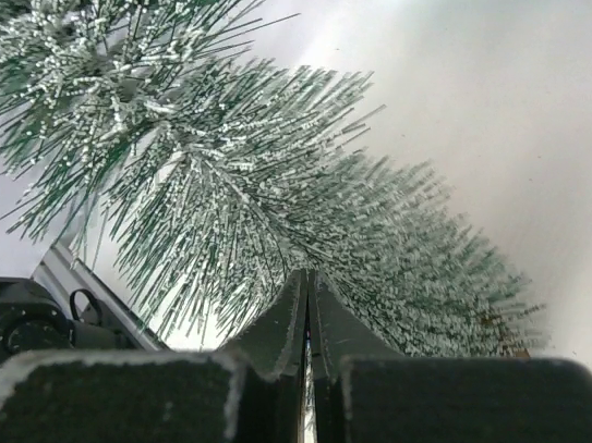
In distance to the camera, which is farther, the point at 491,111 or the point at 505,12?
the point at 505,12

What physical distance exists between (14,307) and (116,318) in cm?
15.0

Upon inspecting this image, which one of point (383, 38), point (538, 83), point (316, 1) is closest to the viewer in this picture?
point (538, 83)

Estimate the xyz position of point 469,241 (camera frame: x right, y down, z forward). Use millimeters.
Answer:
(128, 14, 309)

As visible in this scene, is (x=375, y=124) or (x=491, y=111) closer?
(x=491, y=111)

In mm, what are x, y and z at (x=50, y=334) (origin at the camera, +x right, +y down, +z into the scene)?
(-223, 103, 389)

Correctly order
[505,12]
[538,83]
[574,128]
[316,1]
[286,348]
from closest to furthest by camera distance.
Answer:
1. [286,348]
2. [574,128]
3. [538,83]
4. [505,12]
5. [316,1]

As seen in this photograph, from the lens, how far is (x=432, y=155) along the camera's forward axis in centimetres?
36.2

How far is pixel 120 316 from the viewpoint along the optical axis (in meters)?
0.51

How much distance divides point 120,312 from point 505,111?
466mm

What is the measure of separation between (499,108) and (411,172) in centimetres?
8.7

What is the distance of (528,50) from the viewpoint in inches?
13.92

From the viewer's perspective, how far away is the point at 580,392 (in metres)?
0.03

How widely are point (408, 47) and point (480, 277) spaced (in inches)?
10.32

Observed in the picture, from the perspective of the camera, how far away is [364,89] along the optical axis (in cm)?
44.6

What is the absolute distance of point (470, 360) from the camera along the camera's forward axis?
0.03 metres

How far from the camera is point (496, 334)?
0.885 ft

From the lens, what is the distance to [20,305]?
1.232 feet

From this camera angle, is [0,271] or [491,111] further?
[0,271]

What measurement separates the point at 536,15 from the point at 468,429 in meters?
0.43

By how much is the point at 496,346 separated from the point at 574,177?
12.9cm

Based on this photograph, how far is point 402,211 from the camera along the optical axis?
1.158 feet

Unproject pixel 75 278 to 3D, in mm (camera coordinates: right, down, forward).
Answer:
(-315, 81, 615)
